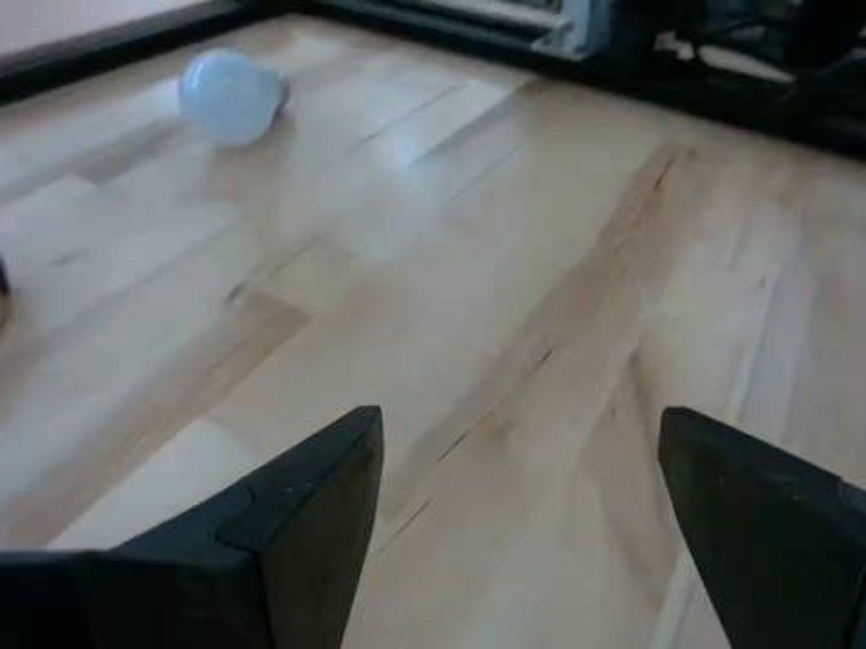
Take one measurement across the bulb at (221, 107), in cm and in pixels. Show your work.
True size ≈ 6.1 cm
Endpoints: (206, 136), (250, 58)
Apparent size = sqrt((250 - 206)^2 + (136 - 58)^2) = 90 px
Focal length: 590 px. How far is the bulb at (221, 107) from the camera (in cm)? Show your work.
Depth = focal length * true size / apparent size = 590 * 6.1 / 90 = 40.0 cm
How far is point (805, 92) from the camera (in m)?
0.433
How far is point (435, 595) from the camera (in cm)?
18.9
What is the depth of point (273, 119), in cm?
43.3
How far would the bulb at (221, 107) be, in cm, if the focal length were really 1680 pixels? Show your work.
Depth = focal length * true size / apparent size = 1680 * 6.1 / 90 = 113.9 cm
